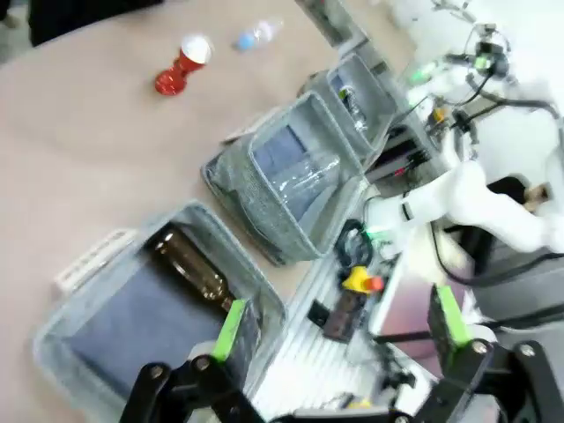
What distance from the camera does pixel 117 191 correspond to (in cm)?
39.7

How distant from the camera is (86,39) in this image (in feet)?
1.318

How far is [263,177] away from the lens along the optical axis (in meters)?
0.433

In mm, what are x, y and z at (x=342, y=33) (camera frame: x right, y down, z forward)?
(562, -1700, 2615)

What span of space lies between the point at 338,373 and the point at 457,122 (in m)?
2.232

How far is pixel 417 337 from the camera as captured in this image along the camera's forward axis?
0.664 m

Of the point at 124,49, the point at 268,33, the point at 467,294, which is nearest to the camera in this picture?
the point at 124,49

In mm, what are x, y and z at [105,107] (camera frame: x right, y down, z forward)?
(-264, -162, 408)

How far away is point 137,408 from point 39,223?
35.1cm

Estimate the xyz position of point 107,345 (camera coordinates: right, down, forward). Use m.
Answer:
(-0.212, 0.158, 0.327)

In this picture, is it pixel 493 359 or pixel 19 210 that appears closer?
pixel 493 359

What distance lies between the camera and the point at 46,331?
0.224m

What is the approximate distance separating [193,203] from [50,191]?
19.3cm

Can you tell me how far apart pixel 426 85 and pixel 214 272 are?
1.779 m

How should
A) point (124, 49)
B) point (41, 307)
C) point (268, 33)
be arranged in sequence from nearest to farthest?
point (41, 307)
point (124, 49)
point (268, 33)

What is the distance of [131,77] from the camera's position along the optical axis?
0.449m

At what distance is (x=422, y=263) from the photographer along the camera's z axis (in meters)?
1.087

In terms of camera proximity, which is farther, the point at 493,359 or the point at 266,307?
the point at 266,307

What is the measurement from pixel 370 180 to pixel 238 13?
1707 millimetres

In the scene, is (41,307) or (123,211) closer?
(41,307)

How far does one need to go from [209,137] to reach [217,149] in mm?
24

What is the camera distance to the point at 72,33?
1.262ft

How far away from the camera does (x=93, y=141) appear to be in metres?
0.386
